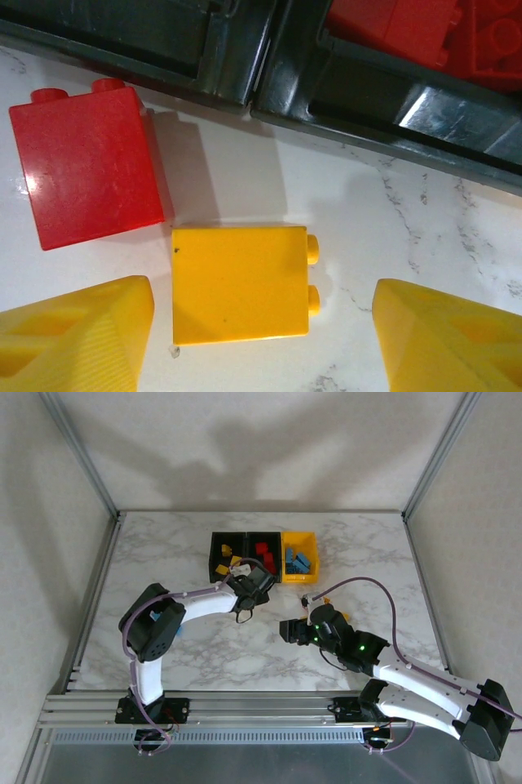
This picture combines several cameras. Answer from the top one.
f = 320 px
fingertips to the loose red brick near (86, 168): 0.06 m
